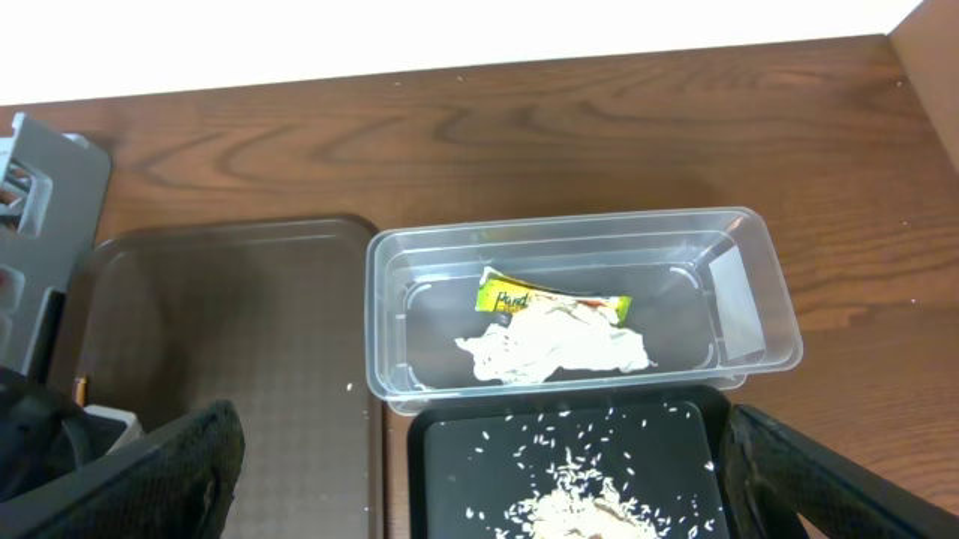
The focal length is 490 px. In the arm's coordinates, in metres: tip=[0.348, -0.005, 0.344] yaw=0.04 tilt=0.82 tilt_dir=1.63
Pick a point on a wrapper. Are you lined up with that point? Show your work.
Wrapper: at (547, 301)
Where the gripper would land if it went straight down: (485, 465)
Gap right in the picture: about 0.057 m
Gap up in the picture: about 0.138 m
Picture right, in the arm's axes = (cos(yaw), sin(yaw)) = (cos(0.04), sin(0.04)) = (0.999, 0.040)
Picture up, in the arm's axes = (-sin(yaw), cos(yaw)) = (-0.040, 0.999)
Move = gap right * picture right + gap up * picture up = 0.057 * (0.999, 0.040) + 0.138 * (-0.040, 0.999) = (0.051, 0.140) m
Target = tip + move = (0.348, -0.005) + (0.051, 0.140) = (0.399, 0.135) m
Distance to move = sqrt(0.051^2 + 0.140^2) = 0.149 m
Lined up (within 0.02 m)? 0.149 >= 0.02, so no
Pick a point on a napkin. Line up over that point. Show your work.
Napkin: at (555, 352)
Where the gripper would land if it went straight down: (485, 465)
Gap right in the picture: about 0.062 m
Gap up in the picture: about 0.093 m
Picture right, in the arm's axes = (cos(yaw), sin(yaw)) = (cos(0.04), sin(0.04)) = (0.999, 0.040)
Picture up, in the arm's axes = (-sin(yaw), cos(yaw)) = (-0.040, 0.999)
Move = gap right * picture right + gap up * picture up = 0.062 * (0.999, 0.040) + 0.093 * (-0.040, 0.999) = (0.058, 0.095) m
Target = tip + move = (0.348, -0.005) + (0.058, 0.095) = (0.406, 0.090) m
Distance to move = sqrt(0.058^2 + 0.095^2) = 0.111 m
Lined up before moving (within 0.02 m)? 0.111 >= 0.02, so no
